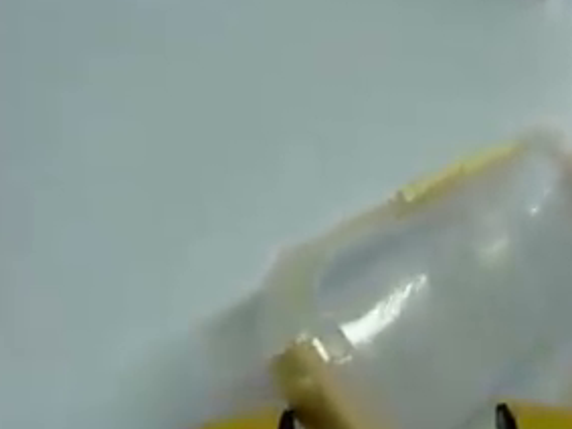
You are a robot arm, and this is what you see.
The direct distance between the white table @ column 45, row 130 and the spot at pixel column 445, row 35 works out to 307 mm.
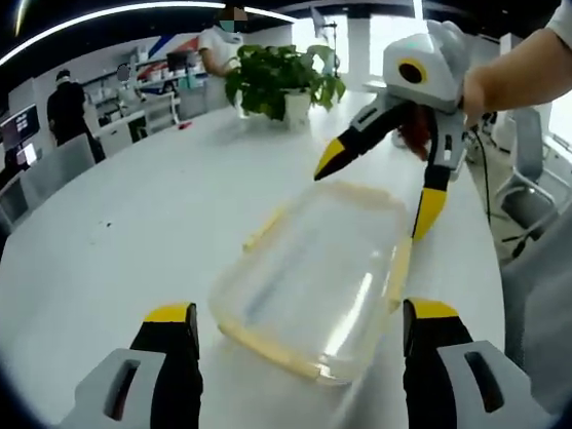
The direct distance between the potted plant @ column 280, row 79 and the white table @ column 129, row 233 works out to 514 mm.
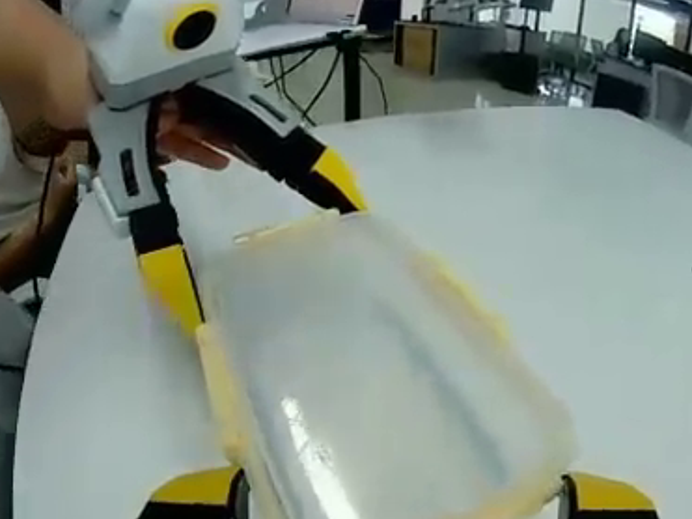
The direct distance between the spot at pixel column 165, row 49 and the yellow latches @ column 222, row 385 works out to 150 mm.
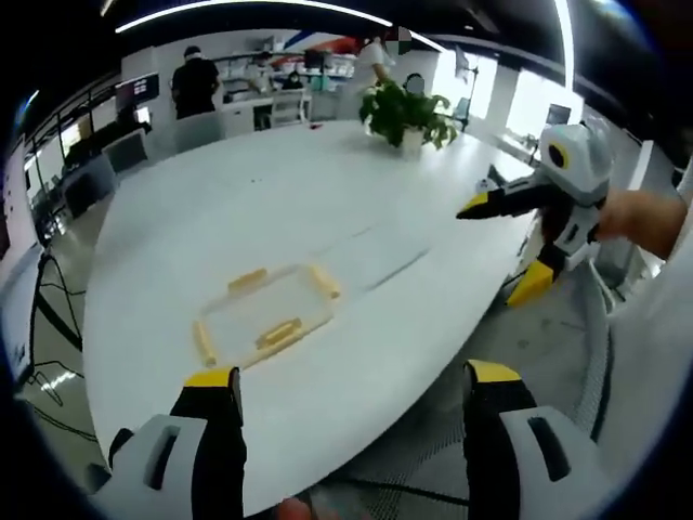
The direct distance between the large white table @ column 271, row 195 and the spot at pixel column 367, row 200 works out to 223 mm.
